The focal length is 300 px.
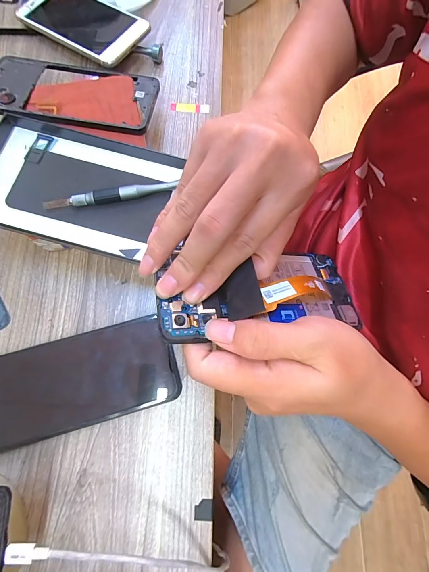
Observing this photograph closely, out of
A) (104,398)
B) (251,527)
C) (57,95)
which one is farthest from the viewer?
(251,527)

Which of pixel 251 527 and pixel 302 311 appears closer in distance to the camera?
pixel 302 311

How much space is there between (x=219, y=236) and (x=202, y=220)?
1.4 cm

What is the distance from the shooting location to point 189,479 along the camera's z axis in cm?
25.8

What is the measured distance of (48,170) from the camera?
0.259 meters

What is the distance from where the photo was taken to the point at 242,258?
0.192 metres

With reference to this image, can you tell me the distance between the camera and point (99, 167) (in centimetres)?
26.5

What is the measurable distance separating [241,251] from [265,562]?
448 millimetres

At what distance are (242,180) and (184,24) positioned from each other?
34.6 centimetres

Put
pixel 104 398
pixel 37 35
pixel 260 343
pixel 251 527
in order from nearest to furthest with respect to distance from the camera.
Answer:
pixel 260 343
pixel 104 398
pixel 37 35
pixel 251 527

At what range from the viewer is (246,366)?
0.184 metres

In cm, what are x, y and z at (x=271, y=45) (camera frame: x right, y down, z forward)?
(28.2, -119.1, 141.6)

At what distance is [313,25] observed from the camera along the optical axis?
0.886ft

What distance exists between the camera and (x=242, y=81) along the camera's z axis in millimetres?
1299

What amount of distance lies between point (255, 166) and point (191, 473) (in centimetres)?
24.5

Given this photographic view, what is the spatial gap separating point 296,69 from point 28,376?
1.106 feet

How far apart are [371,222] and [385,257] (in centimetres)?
3.6

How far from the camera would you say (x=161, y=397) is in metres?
0.261

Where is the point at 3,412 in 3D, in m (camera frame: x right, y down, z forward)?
(-0.170, 0.100, 0.243)

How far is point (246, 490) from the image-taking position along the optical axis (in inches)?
18.02

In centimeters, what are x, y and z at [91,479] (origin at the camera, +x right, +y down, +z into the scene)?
(-10.1, 15.7, 25.3)

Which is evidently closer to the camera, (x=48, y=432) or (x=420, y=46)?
(x=420, y=46)
